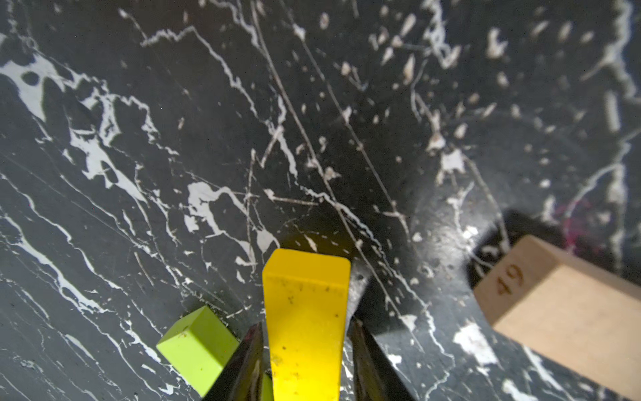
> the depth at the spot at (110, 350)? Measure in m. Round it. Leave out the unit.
0.16
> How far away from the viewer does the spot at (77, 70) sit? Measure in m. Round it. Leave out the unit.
0.08
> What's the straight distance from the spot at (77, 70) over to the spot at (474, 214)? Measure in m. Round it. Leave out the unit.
0.15
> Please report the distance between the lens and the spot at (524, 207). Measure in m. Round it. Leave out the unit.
0.06
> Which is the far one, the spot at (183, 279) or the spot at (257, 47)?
spot at (183, 279)
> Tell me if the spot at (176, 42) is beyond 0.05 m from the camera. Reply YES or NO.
YES
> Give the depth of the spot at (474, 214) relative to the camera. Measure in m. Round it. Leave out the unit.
0.07
